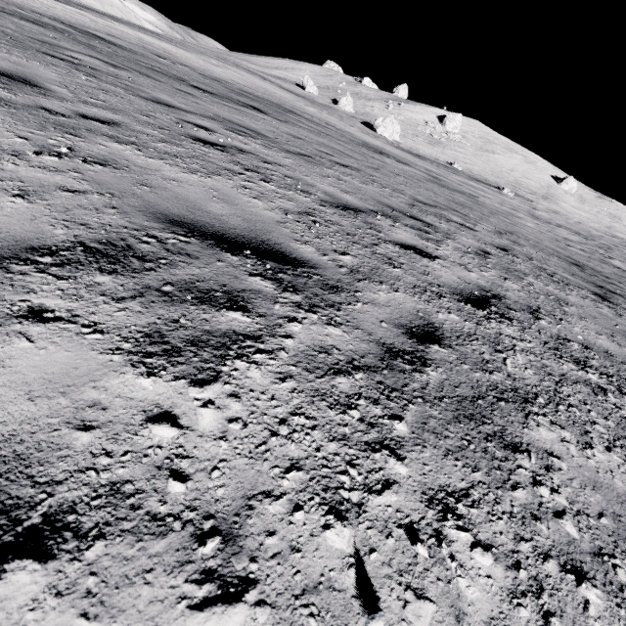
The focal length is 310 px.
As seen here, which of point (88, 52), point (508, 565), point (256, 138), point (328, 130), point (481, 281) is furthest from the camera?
point (328, 130)

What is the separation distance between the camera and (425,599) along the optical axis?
0.90 meters

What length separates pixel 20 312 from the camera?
1220 mm

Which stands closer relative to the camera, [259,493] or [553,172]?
[259,493]

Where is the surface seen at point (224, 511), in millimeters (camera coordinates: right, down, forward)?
(-259, 581, 917)

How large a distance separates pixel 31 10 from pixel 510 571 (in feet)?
63.1

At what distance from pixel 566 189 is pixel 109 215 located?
77.7 metres

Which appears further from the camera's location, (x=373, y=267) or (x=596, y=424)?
(x=373, y=267)

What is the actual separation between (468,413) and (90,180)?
2.88 metres

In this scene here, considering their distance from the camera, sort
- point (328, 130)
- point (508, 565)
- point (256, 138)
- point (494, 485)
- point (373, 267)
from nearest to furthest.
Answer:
point (508, 565), point (494, 485), point (373, 267), point (256, 138), point (328, 130)

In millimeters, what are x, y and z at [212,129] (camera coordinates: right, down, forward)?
(-1713, -3133, 5348)

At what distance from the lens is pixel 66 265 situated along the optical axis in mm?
1497

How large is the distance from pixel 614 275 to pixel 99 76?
55.3 feet

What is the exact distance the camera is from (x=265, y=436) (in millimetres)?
1137

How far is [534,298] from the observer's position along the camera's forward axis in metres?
4.07

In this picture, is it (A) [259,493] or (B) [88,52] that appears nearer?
(A) [259,493]

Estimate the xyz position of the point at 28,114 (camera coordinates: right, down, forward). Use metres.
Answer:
(-2.60, -1.81, 2.86)

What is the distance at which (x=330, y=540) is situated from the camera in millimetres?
943

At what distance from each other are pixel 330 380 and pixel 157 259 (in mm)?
1172

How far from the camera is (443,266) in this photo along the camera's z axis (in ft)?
12.3

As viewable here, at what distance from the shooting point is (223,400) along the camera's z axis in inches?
47.1

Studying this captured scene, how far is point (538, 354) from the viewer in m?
2.60

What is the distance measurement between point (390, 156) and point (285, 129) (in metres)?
10.4
